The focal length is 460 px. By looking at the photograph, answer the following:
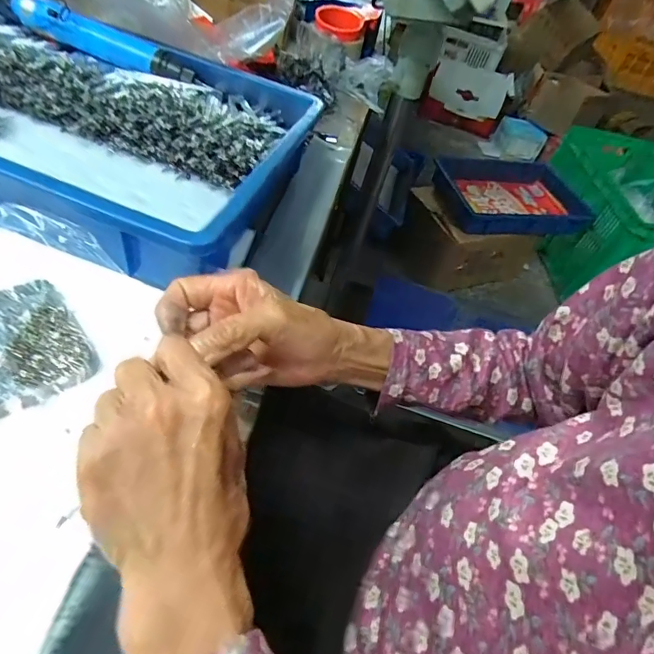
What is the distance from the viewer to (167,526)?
0.19 metres

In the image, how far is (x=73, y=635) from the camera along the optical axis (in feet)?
0.75

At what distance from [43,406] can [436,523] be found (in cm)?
25.6

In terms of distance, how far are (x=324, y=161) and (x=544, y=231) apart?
113.9 centimetres

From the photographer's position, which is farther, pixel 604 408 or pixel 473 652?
pixel 604 408

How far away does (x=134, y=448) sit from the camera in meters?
0.20

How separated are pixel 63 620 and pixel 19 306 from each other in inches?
7.98

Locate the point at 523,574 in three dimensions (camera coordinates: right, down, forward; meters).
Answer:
(0.091, 0.115, 0.221)

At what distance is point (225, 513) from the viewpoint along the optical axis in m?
0.20

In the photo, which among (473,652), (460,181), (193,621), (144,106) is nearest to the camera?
(193,621)

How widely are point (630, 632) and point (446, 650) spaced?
102mm

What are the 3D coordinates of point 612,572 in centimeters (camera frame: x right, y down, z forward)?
(11.6, 9.9, 19.3)

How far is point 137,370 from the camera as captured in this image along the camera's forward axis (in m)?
0.23

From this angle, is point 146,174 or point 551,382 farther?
point 146,174

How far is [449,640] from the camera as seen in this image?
246 mm

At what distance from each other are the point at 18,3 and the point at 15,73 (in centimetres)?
10.6

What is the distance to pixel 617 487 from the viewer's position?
0.654 feet

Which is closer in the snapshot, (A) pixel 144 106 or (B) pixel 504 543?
(B) pixel 504 543

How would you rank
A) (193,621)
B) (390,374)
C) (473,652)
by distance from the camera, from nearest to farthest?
(193,621)
(473,652)
(390,374)

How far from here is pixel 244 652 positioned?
0.589 ft

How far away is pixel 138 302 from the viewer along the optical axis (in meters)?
0.37

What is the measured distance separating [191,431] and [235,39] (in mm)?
538

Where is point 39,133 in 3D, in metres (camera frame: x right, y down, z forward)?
(-0.306, -0.206, 0.485)
